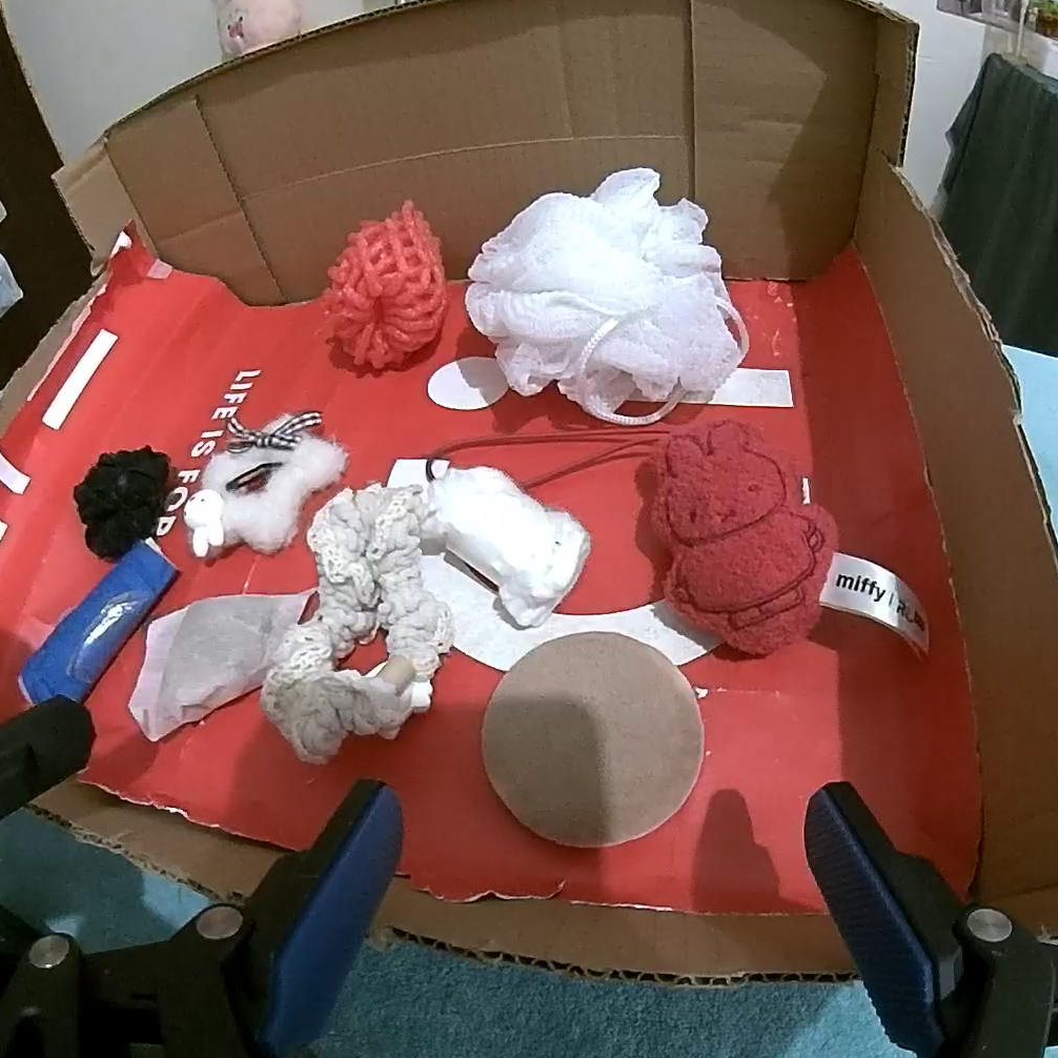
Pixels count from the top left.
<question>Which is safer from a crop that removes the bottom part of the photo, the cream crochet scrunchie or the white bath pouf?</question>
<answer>The white bath pouf.</answer>
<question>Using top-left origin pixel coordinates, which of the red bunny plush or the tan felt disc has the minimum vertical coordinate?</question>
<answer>The red bunny plush.</answer>
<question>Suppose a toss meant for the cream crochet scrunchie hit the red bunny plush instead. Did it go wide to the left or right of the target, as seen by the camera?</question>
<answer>Right.</answer>
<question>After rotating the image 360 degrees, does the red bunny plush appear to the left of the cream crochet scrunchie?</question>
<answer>No.</answer>
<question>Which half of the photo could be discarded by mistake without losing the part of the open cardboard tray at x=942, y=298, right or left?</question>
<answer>Left.</answer>
